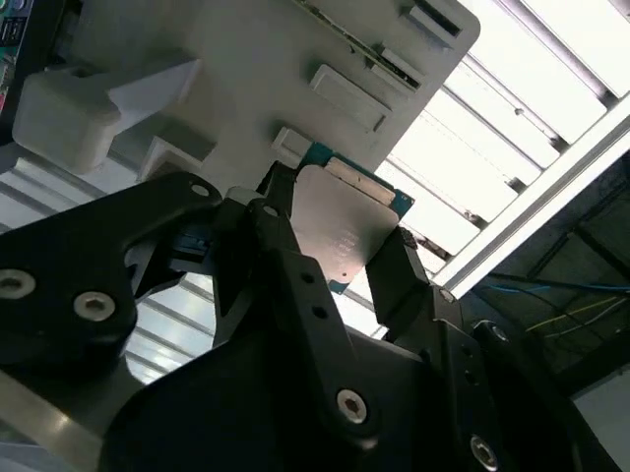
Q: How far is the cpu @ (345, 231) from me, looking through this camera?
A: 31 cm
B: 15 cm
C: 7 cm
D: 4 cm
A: B
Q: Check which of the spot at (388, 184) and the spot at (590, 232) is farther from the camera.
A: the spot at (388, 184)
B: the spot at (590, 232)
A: B
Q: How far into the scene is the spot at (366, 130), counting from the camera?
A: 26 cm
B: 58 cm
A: A
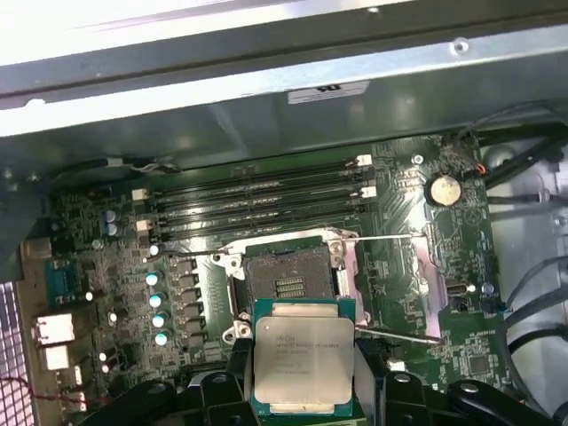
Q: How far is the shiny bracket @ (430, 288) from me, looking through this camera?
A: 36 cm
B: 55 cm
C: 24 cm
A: C
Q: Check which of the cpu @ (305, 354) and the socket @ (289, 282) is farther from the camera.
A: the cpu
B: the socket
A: B
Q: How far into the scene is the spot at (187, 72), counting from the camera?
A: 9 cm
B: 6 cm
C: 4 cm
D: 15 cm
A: A
